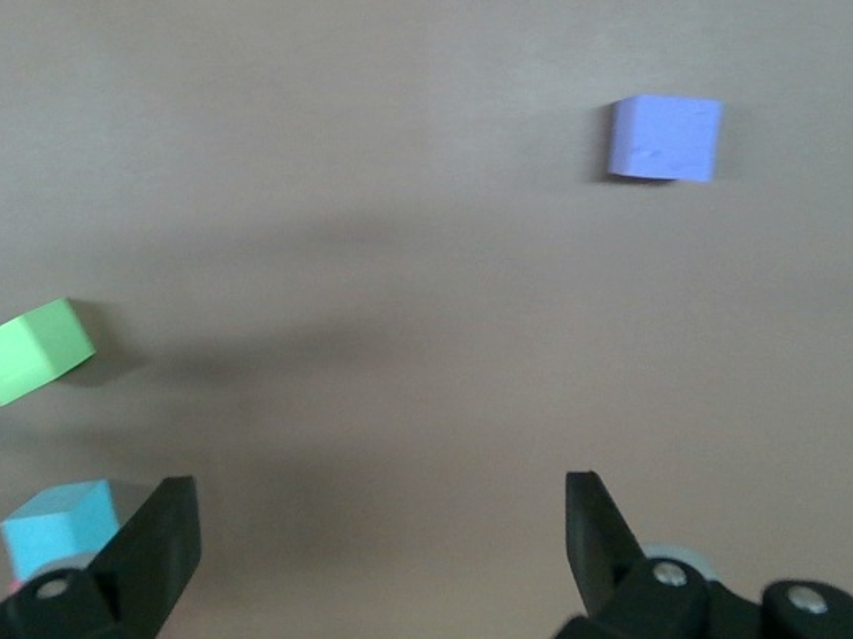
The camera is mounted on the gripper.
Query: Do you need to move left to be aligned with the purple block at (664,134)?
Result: Nope
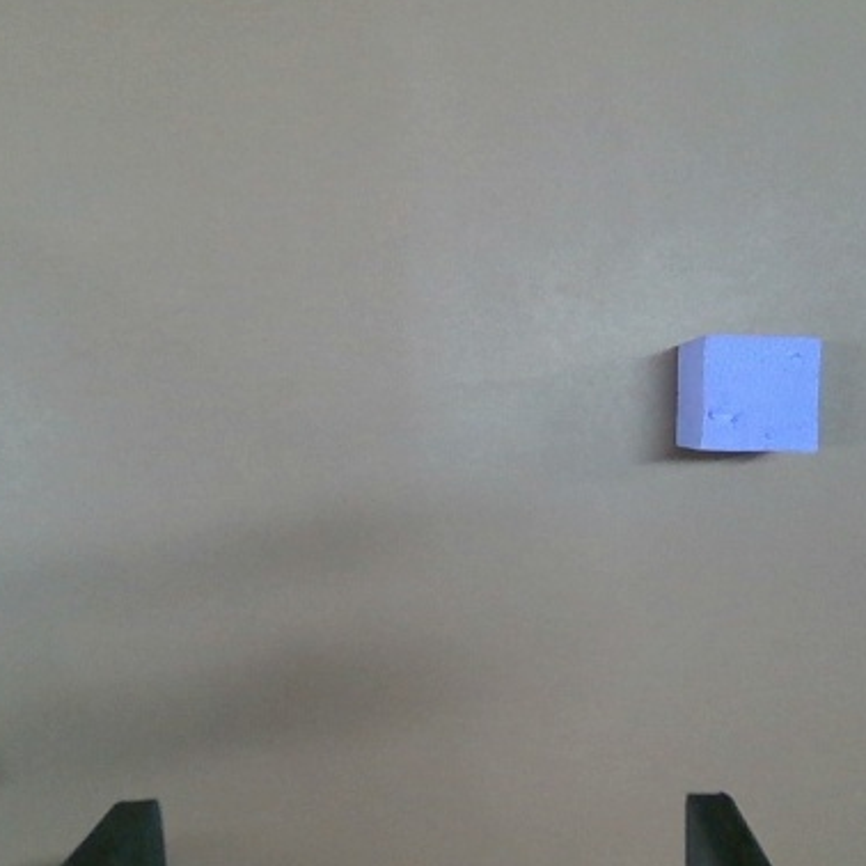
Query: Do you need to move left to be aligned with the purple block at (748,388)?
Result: Nope
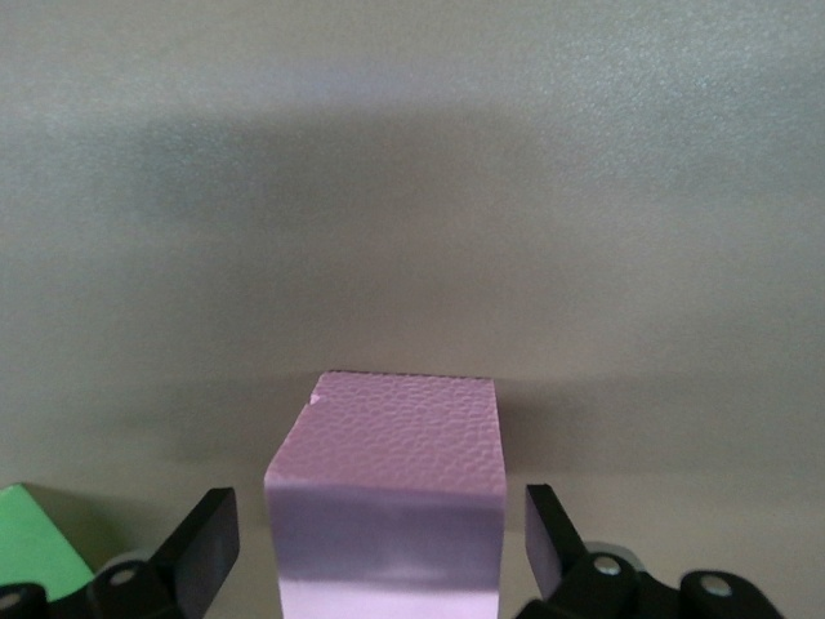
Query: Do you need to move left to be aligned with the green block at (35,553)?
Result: Yep
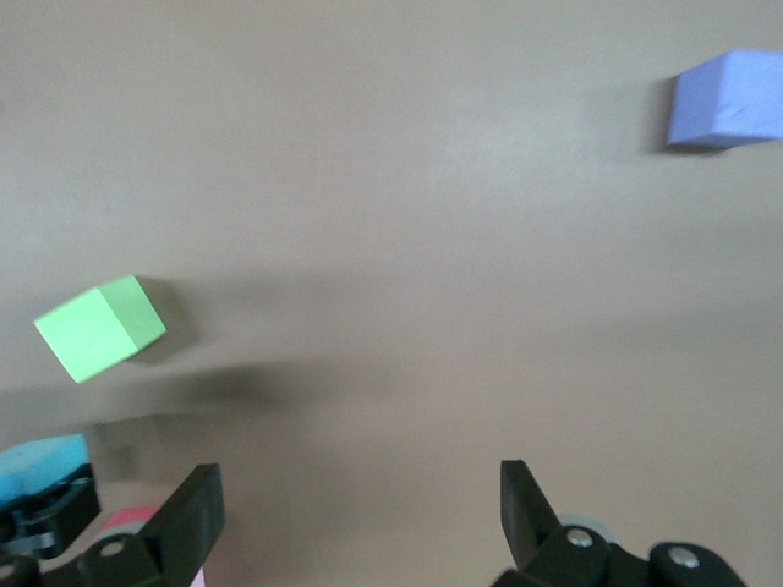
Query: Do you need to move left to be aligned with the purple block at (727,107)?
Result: Nope
